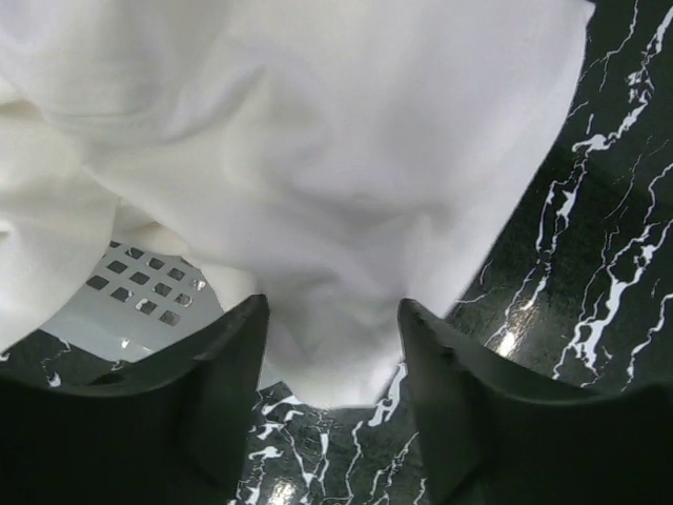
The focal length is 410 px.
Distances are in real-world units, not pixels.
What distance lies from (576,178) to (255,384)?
0.738 ft

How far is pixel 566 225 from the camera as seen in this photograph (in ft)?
0.832

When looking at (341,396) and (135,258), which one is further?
(135,258)

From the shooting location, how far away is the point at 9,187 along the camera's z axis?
0.124m

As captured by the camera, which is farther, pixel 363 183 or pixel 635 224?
pixel 635 224

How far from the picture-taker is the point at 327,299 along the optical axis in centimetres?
14.2

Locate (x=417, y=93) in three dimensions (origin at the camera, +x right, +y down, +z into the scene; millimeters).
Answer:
(24, -48, 120)

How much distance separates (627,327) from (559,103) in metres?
0.219

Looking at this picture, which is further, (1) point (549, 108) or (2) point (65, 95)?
(1) point (549, 108)

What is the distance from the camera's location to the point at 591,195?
25.0 centimetres

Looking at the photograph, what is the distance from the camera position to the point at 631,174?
248 mm

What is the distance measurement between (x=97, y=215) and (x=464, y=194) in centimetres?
12.1

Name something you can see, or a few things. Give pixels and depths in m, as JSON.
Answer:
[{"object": "white t-shirt", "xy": [315, 158], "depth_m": 0.122}]

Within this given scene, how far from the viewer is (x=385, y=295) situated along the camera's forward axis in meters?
0.142

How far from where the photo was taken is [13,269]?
12.8 cm

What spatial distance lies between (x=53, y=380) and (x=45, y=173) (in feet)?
0.663

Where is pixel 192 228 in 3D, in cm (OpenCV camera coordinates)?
(-4.4, -0.8, 12.5)

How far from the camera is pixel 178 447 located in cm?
7.1
